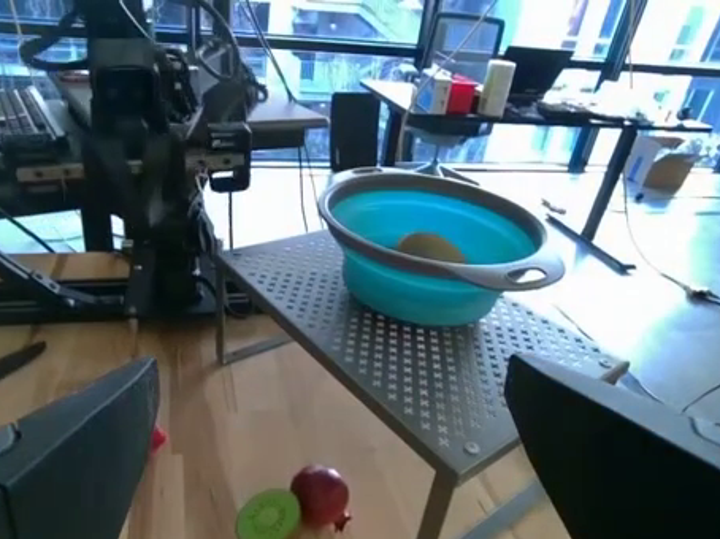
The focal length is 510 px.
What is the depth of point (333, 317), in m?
0.435
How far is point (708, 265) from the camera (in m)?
2.903
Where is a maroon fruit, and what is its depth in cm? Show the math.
Pixel: (319, 492)
Edges: (321, 466), (321, 528)
Size in the image = 528 − 466 = 62 px
True size ≈ 4.7 cm
Distance from the camera = focal length × true size ÷ size in the image = 510 × 4.7 ÷ 62 = 38.7 cm
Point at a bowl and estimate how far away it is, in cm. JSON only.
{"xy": [435, 244], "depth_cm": 46.1}
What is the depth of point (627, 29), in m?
3.484
